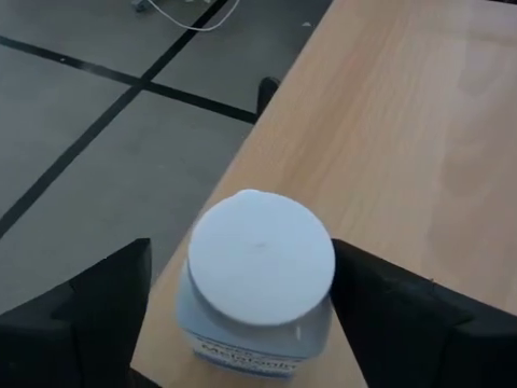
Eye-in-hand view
Euclidean distance to the white bottle at (254, 307) from fingertips (mm) = 31
